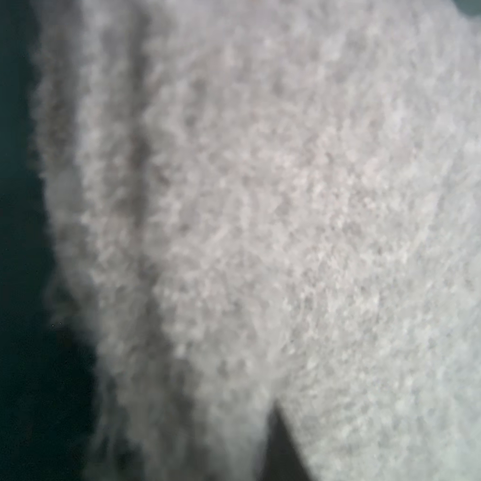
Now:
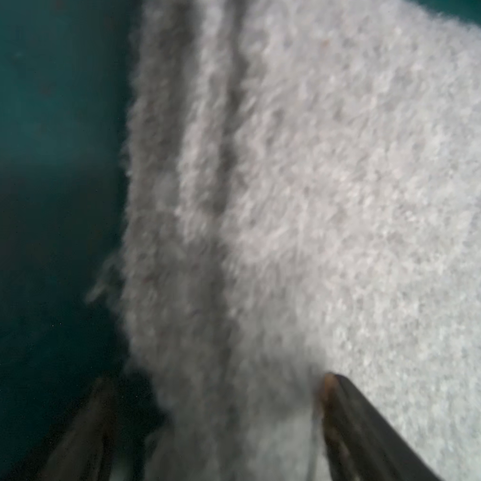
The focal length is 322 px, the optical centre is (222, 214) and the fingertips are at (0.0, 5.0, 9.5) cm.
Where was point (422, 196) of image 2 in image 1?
[382, 180]
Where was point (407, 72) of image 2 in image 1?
[361, 37]
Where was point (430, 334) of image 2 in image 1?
[393, 328]
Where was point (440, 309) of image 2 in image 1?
[404, 300]
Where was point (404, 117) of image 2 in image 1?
[358, 90]
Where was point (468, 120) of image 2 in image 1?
[432, 92]
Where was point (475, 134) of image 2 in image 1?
[440, 107]
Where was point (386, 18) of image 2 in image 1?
out of view
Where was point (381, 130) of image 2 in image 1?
[331, 105]
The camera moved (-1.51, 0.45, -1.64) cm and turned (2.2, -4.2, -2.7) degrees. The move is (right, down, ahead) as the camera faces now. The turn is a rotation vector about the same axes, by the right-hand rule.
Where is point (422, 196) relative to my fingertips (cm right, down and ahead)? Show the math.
Match in image 1: (382, 180)
Lens distortion: small
With the camera's turn undone = (382, 180) rotated by (-2.2, 4.2, 2.7) degrees = (413, 200)
Shift in x = 413 - 422 = -9 px, too small to triangulate
Depth by eye ≈ 10.9 cm
Right of the camera = (x - centre x) · depth / focal length = (422 - 222) · 10.9 / 322 = 6.8 cm
Down from the camera = (y - centre y) · depth / focal length = (196 - 214) · 10.9 / 322 = -0.6 cm
Offset = (right, down, depth) - fingertips = (6.8, -0.6, 10.9) - (0.0, 5.0, 9.5) = (6.8, -5.6, 1.4) cm
Would the fingertips close on that exact spot? no
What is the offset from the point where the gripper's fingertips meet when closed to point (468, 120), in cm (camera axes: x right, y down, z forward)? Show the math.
Match in image 1: (432, 92)
Lens distortion: small
With the camera's turn undone = (432, 92) rotated by (-2.2, 4.2, 2.7) degrees = (470, 111)
Shift in y = 111 - 120 = -9 px, too small to triangulate
Depth by eye ≈ 12.1 cm
Right of the camera ≈ 9.3 cm
Down from the camera ≈ -3.3 cm
Offset = (right, down, depth) - fingertips = (9.3, -3.3, 12.1) - (0.0, 5.0, 9.5) = (9.3, -8.3, 2.6) cm
Would the fingertips close on that exact spot? no
